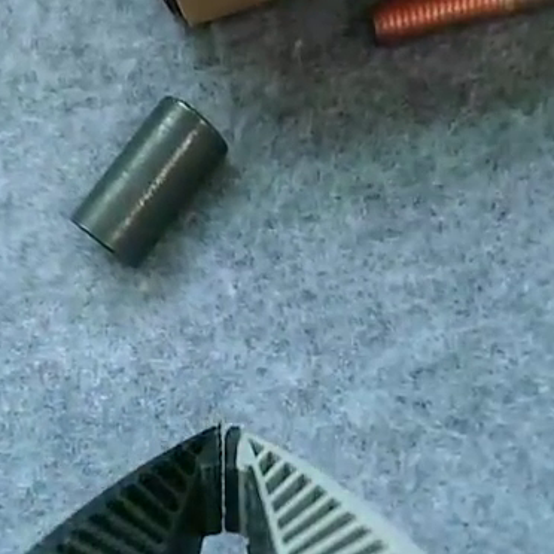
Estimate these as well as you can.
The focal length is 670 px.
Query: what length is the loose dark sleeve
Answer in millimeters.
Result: 33 mm.
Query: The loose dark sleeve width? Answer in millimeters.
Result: 17 mm.
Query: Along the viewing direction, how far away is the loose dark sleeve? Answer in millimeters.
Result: 139 mm.
